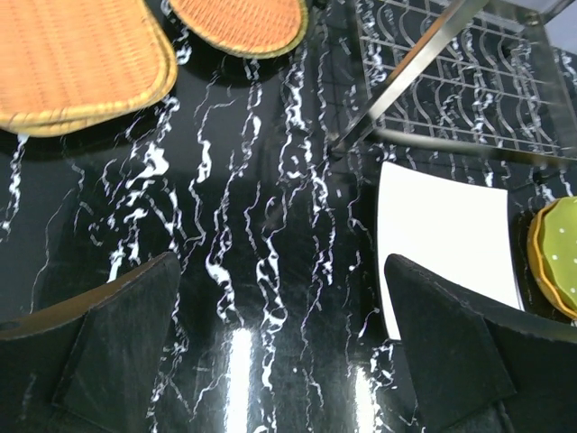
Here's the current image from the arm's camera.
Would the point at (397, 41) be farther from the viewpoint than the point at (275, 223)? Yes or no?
yes

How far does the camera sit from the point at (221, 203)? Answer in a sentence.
From the lens, the point at (221, 203) is about 39.4cm away.

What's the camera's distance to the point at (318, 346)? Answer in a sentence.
The camera sees the point at (318, 346) at a depth of 38.1cm.

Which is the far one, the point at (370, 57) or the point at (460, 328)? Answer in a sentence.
Checking the point at (370, 57) against the point at (460, 328), the farther from the camera turns out to be the point at (370, 57).

